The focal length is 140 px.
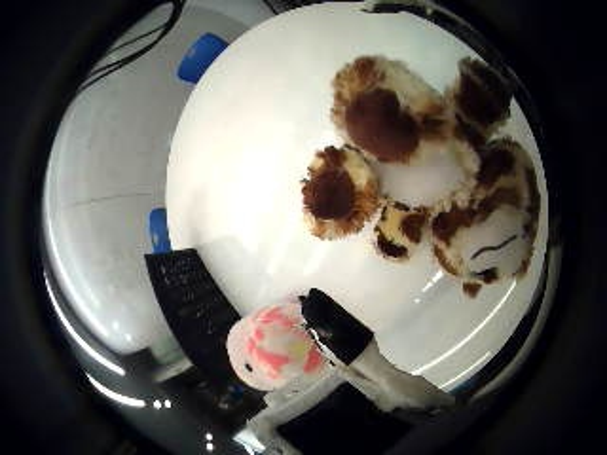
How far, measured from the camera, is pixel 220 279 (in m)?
0.271

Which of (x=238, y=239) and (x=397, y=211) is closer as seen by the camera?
(x=397, y=211)

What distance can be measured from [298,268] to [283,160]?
12.0 centimetres

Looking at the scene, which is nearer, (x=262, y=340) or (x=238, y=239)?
(x=262, y=340)

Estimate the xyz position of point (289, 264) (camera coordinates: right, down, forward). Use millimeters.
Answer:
(-14, 47, 163)

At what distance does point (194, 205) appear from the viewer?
29.7 cm

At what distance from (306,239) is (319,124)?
116mm

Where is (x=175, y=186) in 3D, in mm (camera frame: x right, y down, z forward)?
(-446, -132, 393)

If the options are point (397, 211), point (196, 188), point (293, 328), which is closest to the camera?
point (397, 211)

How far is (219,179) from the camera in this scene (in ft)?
0.720

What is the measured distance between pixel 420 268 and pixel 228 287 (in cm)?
30.9

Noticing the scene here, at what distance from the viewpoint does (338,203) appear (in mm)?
58

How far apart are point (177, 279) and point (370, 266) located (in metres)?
0.355

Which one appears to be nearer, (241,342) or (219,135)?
(241,342)

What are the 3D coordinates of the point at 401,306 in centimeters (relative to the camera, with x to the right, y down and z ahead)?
(9.2, 7.6, 10.2)

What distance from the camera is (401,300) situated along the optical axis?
0.102m

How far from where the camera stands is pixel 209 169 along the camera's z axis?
237mm

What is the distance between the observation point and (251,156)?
0.563 feet

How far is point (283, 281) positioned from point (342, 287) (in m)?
0.075

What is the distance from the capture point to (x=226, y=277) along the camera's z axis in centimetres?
25.4

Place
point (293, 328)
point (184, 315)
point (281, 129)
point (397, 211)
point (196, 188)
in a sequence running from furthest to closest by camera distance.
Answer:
point (196, 188) → point (184, 315) → point (281, 129) → point (293, 328) → point (397, 211)

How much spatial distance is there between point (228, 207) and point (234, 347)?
0.193m

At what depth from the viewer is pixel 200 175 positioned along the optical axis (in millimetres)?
264
